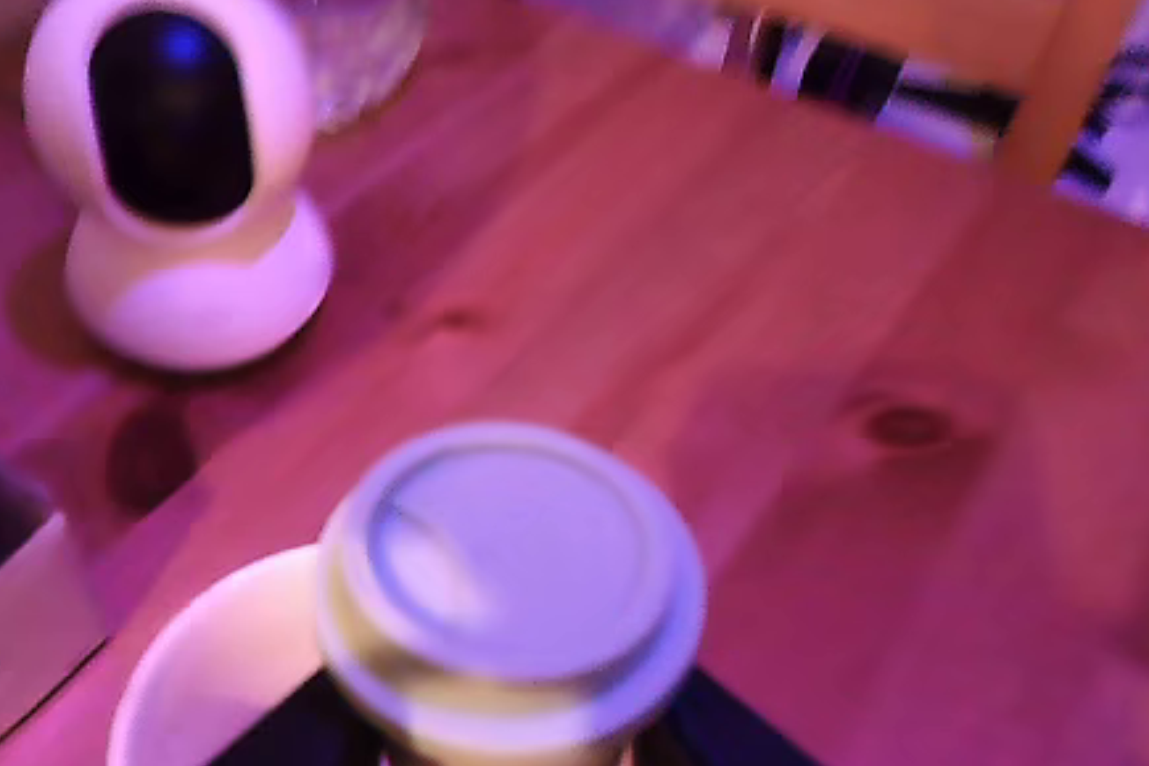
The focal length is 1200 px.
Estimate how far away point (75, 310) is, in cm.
37.3
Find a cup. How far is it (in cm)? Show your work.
Position in the image: (511, 595)
Edge pixels: (324, 534), (646, 725)
Apparent span = √((646 − 324)² + (725 − 534)²) = 374 px
True span ≈ 3.3 cm
Distance = focal length × true span / apparent span = 1200 × 3.3 / 374 = 10.6 cm
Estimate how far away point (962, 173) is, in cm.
46.1
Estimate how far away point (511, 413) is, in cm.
36.7
